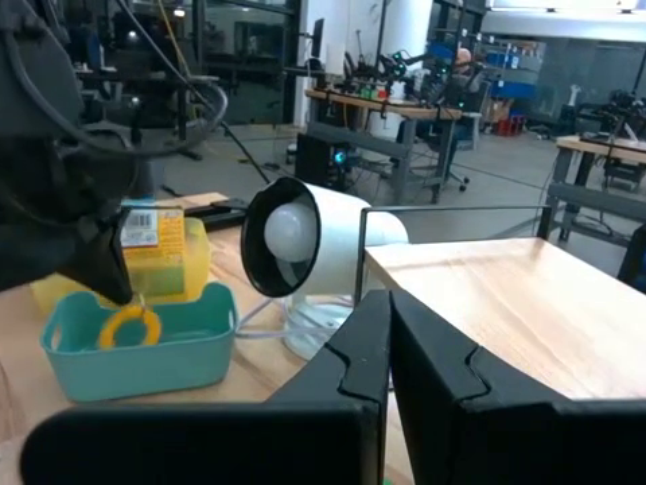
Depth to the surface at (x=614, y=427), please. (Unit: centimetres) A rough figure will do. Looks like 3cm.
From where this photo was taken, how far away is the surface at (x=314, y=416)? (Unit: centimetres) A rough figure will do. 3cm or so.
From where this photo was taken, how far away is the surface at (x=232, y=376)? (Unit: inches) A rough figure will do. About 17in from the camera.
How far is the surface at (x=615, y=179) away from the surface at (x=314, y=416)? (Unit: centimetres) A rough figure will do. 313cm
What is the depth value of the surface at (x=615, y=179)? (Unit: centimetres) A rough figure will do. Roughly 256cm.
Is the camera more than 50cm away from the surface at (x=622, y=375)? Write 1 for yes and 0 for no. 0
